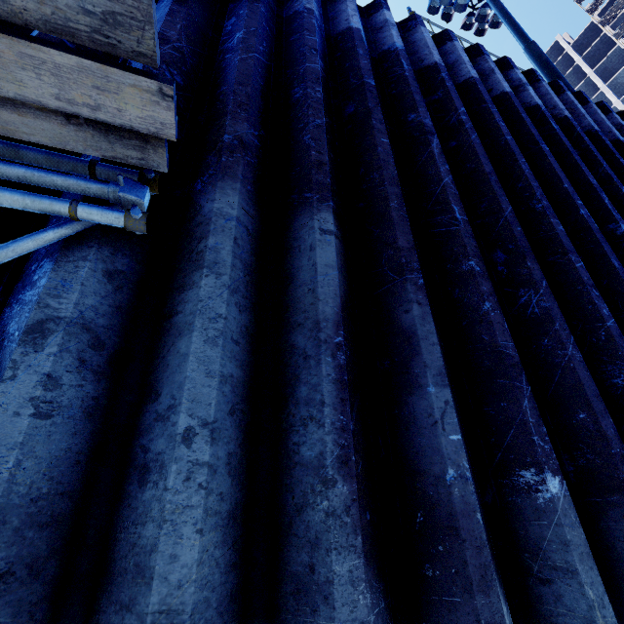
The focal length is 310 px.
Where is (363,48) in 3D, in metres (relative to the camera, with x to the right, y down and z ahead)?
(0.48, -2.46, 2.92)

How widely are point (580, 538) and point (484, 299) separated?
43.8 inches

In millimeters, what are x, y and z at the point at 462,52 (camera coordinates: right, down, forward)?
(1855, -3199, 3842)

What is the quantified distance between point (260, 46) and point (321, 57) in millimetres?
554

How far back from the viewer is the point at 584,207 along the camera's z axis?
2.80 metres

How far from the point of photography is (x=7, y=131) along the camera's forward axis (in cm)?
103

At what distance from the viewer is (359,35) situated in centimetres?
303

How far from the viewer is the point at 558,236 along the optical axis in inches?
94.6

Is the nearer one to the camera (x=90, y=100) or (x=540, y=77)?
(x=90, y=100)

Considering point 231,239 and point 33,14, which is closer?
point 33,14

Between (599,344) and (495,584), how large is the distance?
5.58 feet

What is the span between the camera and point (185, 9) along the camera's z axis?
7.32 ft

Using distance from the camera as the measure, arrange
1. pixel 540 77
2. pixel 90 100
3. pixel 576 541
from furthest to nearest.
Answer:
pixel 540 77, pixel 576 541, pixel 90 100

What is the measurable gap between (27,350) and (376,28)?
4.51 meters

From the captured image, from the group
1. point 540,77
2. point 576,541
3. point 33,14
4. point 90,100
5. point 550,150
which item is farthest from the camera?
point 540,77

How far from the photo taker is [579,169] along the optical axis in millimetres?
3260

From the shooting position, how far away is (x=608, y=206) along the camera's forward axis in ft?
9.82

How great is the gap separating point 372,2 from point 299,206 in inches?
155

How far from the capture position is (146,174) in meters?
1.23

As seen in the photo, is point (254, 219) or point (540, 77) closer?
point (254, 219)

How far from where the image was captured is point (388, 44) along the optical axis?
3301 millimetres

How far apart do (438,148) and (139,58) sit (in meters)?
2.23

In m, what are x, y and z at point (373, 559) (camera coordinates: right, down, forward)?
(0.21, 0.83, 1.05)
